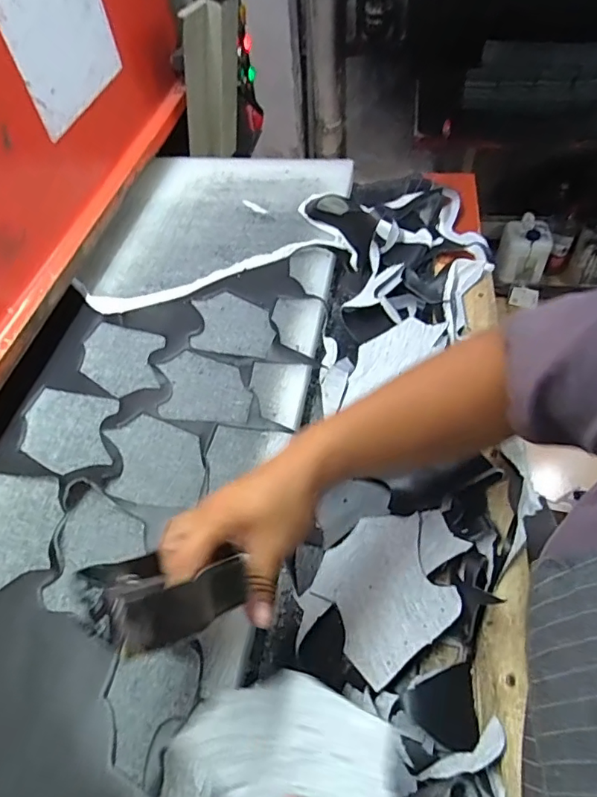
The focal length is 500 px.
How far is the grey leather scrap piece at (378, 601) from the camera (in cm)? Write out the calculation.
Opposite edges: (345, 656), (466, 543)
Real size ~ 15.0 cm
Apparent size = sqrt((466 - 345)**2 + (656 - 543)**2) = 166 px
Distance from the camera = focal length * real size / apparent size = 500 * 15.0 / 166 = 45.2 cm
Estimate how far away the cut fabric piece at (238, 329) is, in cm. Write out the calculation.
Opposite edges: (192, 338), (274, 337)
Real size ~ 11.0 cm
Apparent size = sqrt((274 - 192)**2 + (338 - 337)**2) = 82 px
Distance from the camera = focal length * real size / apparent size = 500 * 11.0 / 82 = 67.1 cm
